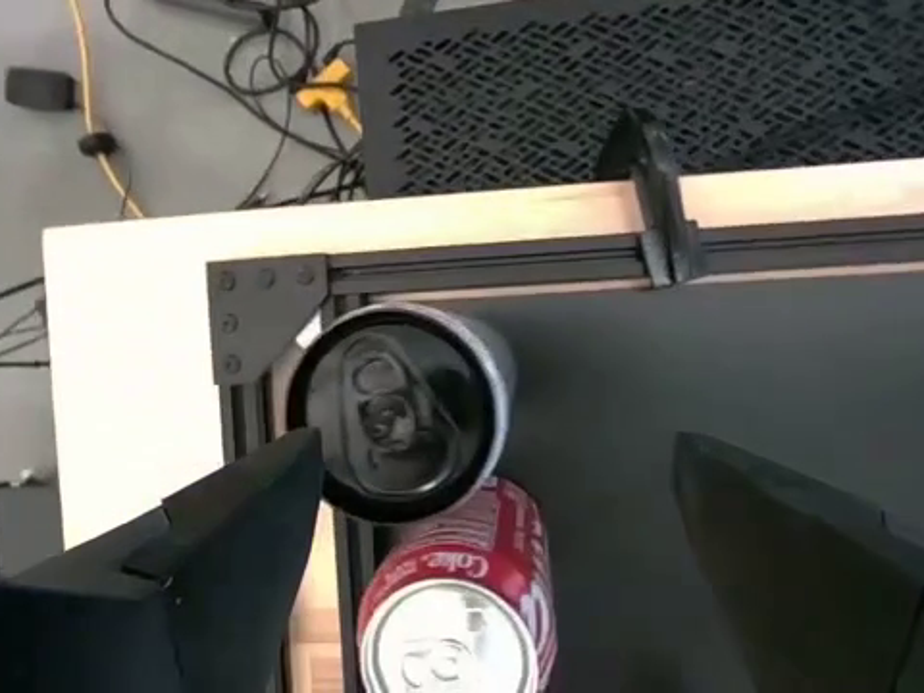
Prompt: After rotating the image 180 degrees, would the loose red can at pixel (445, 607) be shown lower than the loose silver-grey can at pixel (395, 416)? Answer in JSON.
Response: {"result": "no"}

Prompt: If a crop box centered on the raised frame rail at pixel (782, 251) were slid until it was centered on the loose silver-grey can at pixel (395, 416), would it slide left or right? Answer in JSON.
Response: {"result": "left"}

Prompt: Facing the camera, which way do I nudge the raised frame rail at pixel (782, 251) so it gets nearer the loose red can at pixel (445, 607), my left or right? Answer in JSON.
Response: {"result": "right"}

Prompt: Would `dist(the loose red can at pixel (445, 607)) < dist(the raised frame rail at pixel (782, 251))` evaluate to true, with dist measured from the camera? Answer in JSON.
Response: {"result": "yes"}

